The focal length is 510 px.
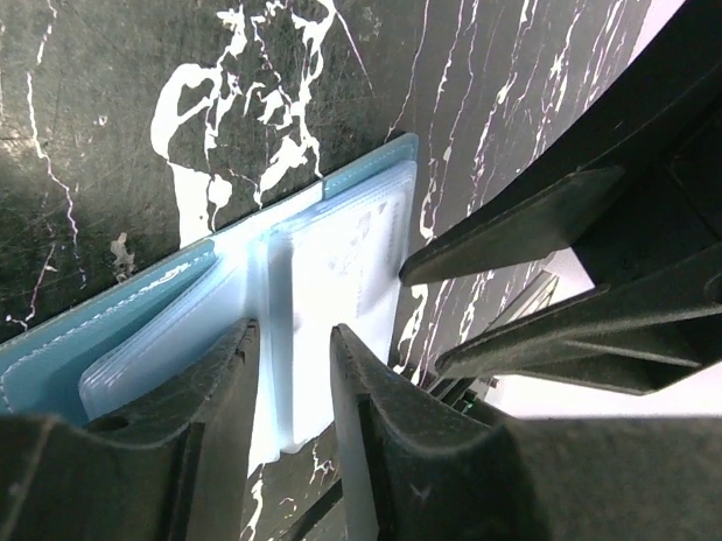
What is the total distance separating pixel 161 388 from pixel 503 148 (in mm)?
251

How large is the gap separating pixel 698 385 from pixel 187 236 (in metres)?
0.66

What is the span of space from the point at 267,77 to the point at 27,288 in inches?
2.81

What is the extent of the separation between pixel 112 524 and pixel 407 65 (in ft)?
0.54

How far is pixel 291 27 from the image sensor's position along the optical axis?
0.392 feet

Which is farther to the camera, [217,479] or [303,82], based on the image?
[303,82]

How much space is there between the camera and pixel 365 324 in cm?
20.2

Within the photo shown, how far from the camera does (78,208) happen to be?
90mm

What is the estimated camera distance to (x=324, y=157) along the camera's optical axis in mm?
152

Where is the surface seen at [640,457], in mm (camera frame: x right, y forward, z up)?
(18, 35, -12)

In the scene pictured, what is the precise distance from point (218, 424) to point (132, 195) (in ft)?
0.17

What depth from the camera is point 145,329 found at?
0.358 feet

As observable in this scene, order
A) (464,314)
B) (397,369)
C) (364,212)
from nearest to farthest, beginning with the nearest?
(364,212) → (397,369) → (464,314)

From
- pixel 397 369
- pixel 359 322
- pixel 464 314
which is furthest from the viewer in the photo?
pixel 464 314

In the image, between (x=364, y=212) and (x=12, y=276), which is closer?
(x=12, y=276)

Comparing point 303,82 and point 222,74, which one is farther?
point 303,82

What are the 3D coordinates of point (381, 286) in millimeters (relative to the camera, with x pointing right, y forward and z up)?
(8, 205, -6)

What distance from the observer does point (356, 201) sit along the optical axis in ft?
0.55

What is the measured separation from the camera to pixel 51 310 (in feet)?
0.30

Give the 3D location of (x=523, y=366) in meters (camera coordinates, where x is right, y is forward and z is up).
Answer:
(0.054, 0.179, -0.033)

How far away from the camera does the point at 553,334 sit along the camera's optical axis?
0.16 m

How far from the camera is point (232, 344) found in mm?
117
